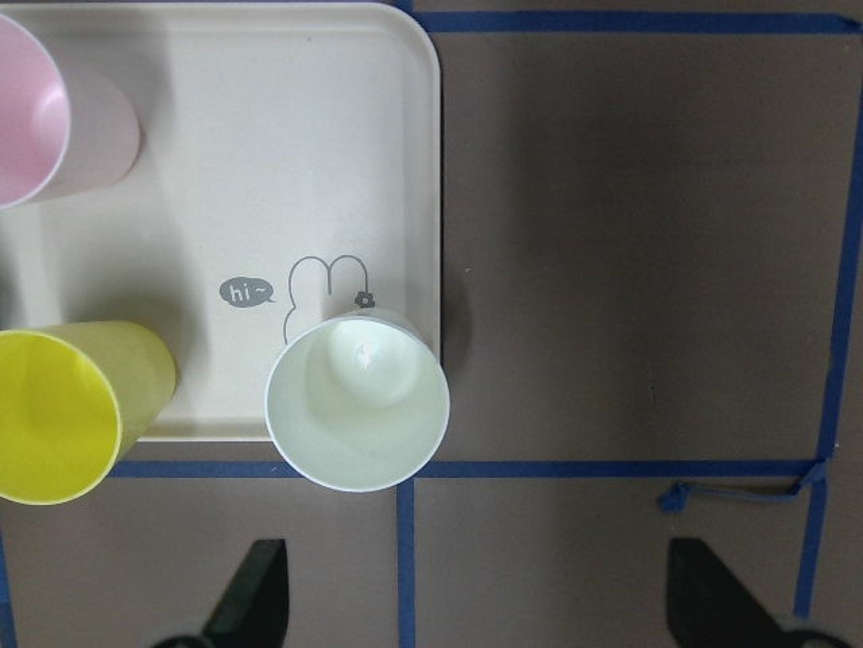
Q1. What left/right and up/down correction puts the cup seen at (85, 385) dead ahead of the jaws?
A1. For a straight-on approach to the cup seen at (85, 385), shift the end effector 19.4 cm left and 0.9 cm up.

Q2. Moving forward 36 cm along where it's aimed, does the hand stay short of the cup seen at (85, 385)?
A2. No

